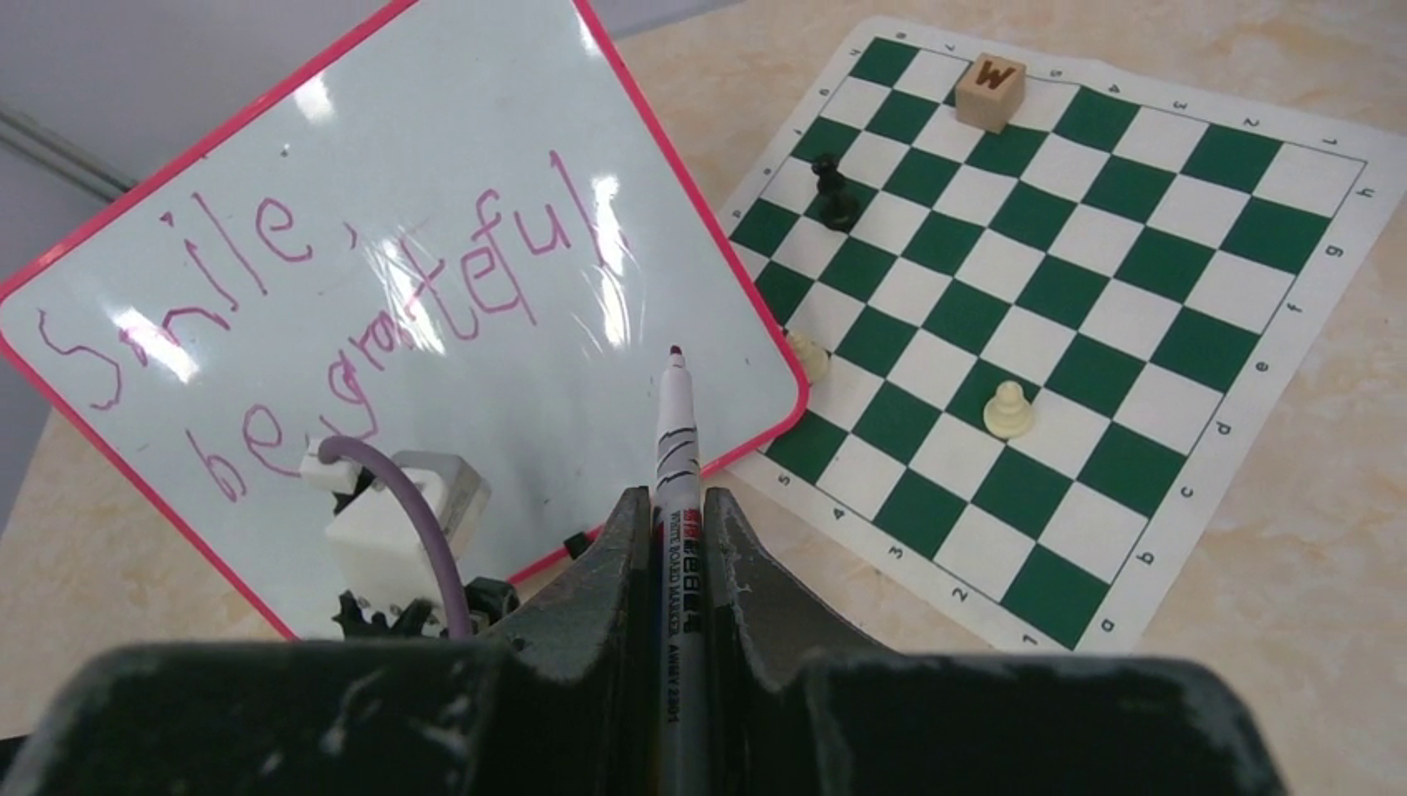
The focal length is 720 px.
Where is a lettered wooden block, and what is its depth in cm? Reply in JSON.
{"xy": [994, 82], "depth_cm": 42.7}
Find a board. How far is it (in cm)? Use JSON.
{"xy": [1105, 256], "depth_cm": 39.4}
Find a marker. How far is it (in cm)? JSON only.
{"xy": [676, 471], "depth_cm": 15.2}
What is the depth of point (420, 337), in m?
0.377
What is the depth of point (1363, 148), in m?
0.369
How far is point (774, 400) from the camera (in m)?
0.393
